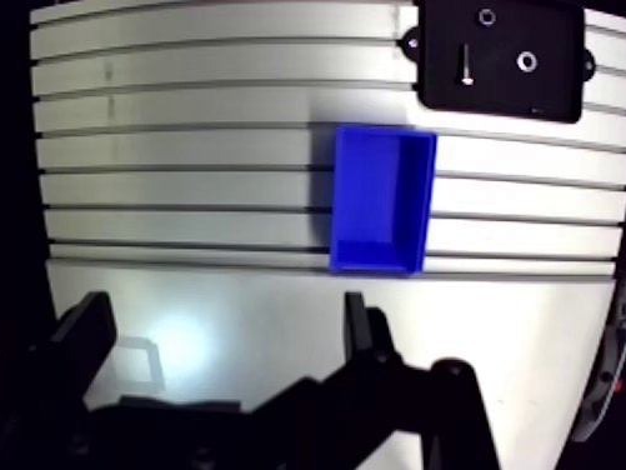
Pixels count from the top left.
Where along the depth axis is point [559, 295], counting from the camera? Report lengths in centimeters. The depth is 57.6 cm.
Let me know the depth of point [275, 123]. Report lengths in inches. Roughly 21.5 in from the viewpoint.
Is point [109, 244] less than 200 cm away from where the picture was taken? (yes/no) Yes.
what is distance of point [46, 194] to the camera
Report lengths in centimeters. I'd estimate 58.3 cm.
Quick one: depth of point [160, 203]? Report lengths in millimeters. 578 mm or so.
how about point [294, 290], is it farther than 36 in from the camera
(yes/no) No.
